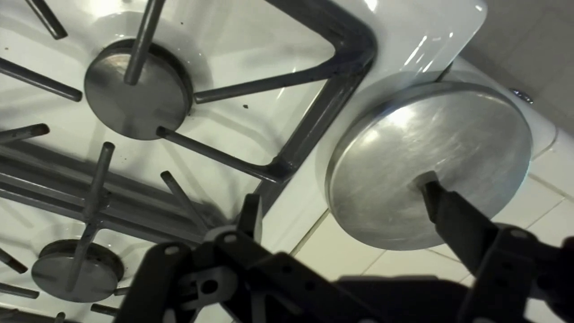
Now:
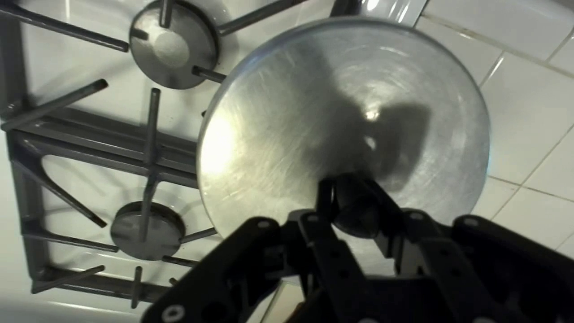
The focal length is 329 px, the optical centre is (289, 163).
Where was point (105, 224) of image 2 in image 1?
[25, 269]
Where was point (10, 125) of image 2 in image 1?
out of view
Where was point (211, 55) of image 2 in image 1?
[182, 111]
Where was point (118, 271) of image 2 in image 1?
[37, 306]
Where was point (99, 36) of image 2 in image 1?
[47, 80]
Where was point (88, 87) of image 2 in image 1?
[22, 130]
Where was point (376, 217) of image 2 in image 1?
moved
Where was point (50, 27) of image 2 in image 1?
out of view
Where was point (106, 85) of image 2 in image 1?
[46, 131]
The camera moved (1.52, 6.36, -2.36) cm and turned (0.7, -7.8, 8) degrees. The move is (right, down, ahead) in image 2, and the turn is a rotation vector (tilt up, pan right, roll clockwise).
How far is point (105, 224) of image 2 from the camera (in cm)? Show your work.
In image 1: (25, 269)
Lens distortion: small
With the camera's turn undone = (25, 269) rotated by (-0.7, 7.8, -8) degrees = (106, 294)
Disparity in y = 294 - 224 = 70 px
Pixels from centre = 294 - 163 = 131 px
Depth = (focal length × move down - pixels from centre × move ahead) / disparity = (329 × 6.36 - 131 × (-2.36)) / 70 = (2092.44 - (-309.16)) / 70 = 2401.6 / 70 = 34.3 cm
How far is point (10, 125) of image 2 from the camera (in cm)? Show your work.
In image 1: out of view, so can't triangulate
Estimated depth ≈ 27.6 cm
